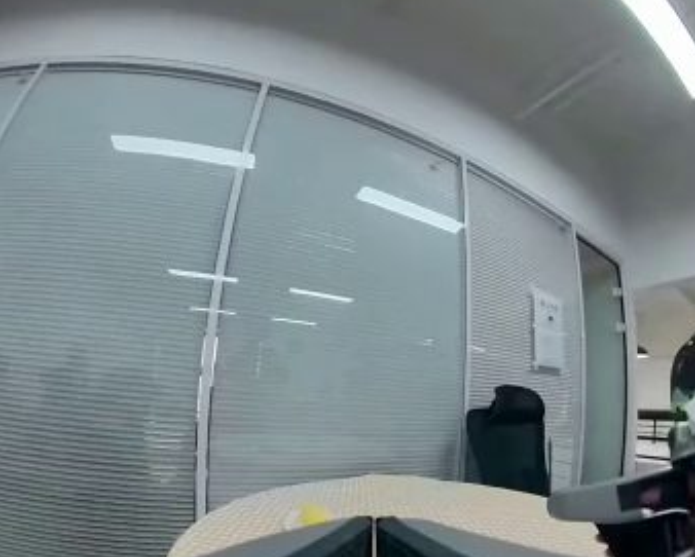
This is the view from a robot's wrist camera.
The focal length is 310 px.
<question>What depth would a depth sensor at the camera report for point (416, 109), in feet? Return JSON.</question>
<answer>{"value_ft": 5.6}</answer>
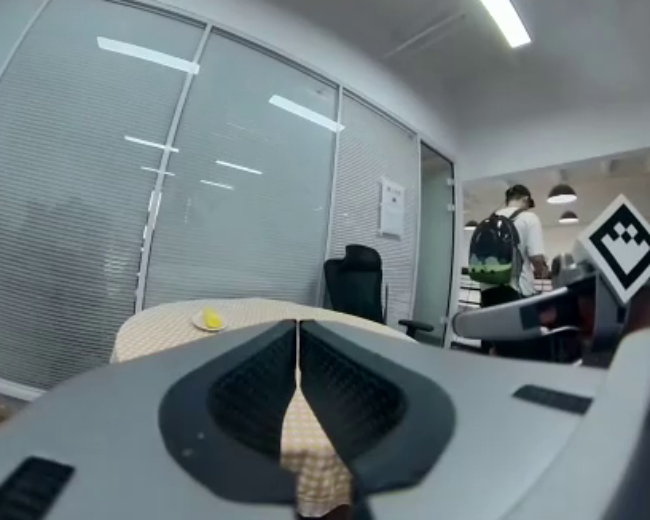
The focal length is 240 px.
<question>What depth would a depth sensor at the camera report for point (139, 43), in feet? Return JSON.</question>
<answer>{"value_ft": 2.3}</answer>
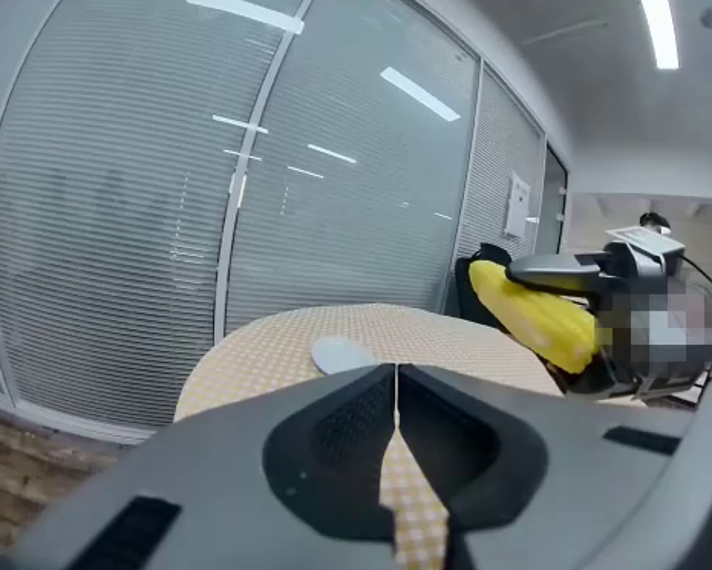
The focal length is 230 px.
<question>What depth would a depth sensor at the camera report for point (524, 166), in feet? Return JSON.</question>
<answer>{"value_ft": 4.4}</answer>
